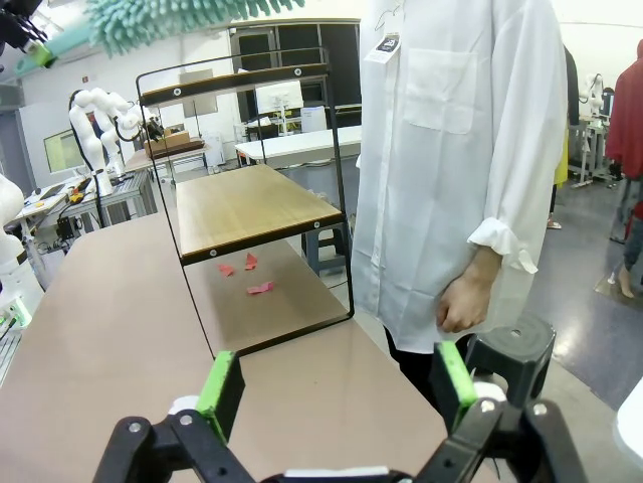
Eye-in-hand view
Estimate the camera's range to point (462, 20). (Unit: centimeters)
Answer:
40.8 centimeters
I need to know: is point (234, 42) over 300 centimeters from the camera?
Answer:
yes
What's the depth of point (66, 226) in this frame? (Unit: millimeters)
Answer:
2110 millimeters
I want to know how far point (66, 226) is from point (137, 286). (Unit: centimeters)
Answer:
204.2 centimeters
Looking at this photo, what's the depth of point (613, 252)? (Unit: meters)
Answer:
2.005 meters
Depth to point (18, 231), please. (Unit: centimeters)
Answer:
188.1 centimeters
